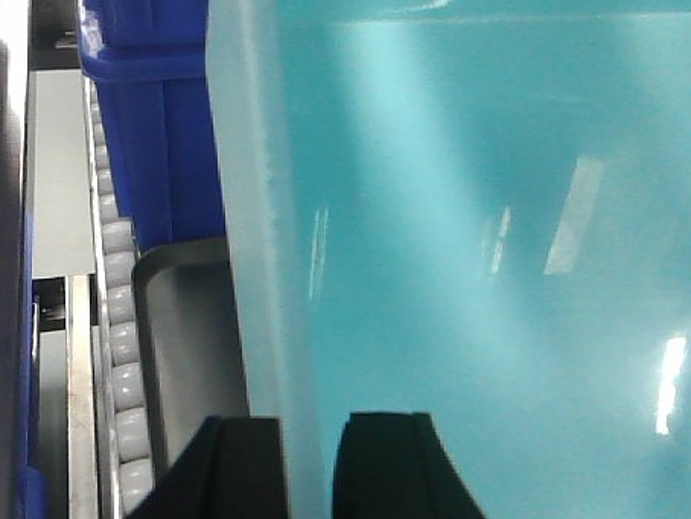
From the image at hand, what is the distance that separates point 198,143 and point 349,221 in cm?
29.6

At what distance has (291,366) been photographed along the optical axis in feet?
0.40

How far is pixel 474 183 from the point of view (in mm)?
223

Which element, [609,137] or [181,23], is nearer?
[609,137]

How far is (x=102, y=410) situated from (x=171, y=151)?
17.5 cm

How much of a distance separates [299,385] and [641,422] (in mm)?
133

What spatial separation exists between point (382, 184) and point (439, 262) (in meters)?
0.03

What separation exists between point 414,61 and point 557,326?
91 millimetres

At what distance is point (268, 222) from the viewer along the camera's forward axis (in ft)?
0.41

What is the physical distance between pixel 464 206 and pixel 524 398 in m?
0.06

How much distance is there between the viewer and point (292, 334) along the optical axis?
0.401 feet

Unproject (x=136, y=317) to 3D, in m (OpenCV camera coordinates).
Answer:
(-0.138, 0.038, 0.486)

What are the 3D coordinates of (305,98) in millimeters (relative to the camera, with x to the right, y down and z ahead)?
(-13, -53, 246)

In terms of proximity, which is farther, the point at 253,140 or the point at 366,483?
the point at 253,140

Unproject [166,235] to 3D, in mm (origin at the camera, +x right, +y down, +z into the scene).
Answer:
(-125, -17, 516)

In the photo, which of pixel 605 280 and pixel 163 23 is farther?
pixel 163 23

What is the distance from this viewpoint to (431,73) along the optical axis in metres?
0.23

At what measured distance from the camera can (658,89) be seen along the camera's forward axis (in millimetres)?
234

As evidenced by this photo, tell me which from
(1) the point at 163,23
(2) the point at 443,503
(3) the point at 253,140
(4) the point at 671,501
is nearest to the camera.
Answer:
(2) the point at 443,503

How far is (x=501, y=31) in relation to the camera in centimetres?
23.7

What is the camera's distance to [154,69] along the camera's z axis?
1.466 feet

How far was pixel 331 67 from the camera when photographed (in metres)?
0.24

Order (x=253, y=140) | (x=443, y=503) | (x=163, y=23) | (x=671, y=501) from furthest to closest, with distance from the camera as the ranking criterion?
1. (x=163, y=23)
2. (x=671, y=501)
3. (x=253, y=140)
4. (x=443, y=503)
